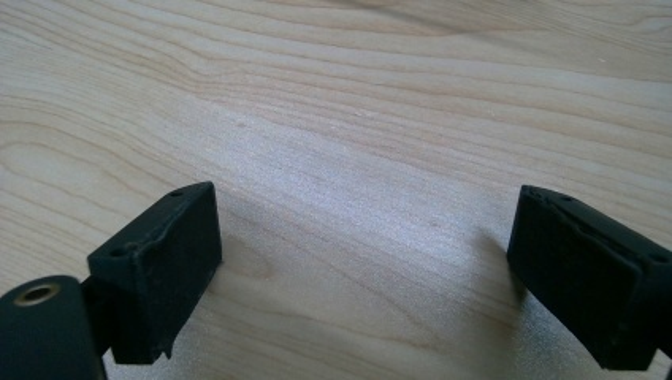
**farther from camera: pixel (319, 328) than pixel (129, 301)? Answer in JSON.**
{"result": true}

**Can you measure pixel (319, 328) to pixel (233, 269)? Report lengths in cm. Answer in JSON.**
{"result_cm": 3.0}

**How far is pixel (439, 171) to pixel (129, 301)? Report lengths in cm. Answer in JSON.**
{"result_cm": 9.3}

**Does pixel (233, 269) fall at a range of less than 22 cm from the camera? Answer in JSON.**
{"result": true}

